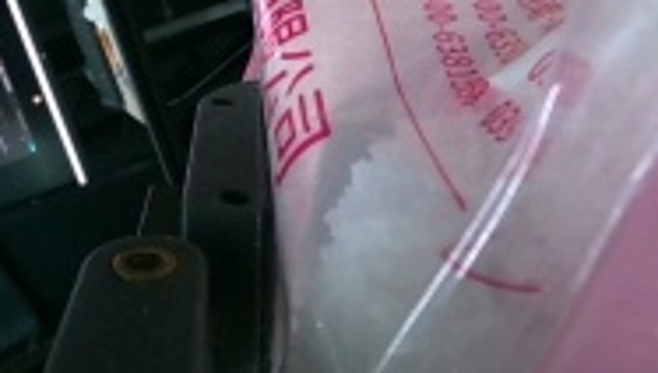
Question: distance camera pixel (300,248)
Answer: 8.8 cm.

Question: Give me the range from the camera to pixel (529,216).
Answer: I'd say 7.0 cm.

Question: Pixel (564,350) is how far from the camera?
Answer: About 6.5 cm.

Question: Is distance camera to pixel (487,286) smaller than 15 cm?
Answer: Yes

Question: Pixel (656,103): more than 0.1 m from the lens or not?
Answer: No

